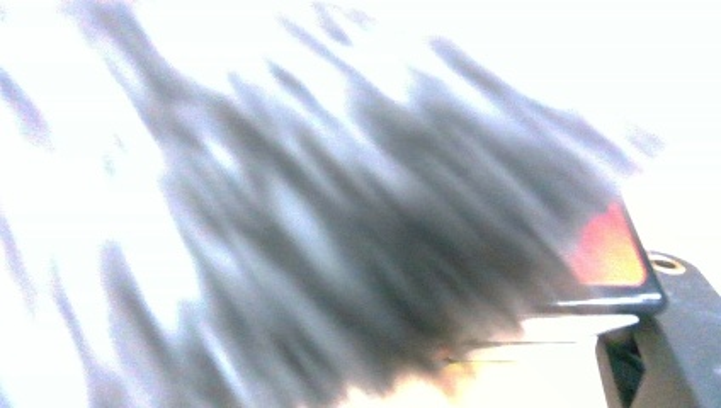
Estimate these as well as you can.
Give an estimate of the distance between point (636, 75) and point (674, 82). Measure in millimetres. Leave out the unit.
13
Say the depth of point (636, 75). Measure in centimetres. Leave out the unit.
14.7
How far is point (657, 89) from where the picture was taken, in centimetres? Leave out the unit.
14.3
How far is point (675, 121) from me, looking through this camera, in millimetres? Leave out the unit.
137
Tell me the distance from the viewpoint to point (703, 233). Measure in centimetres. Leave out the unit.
12.2
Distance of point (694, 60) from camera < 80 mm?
no
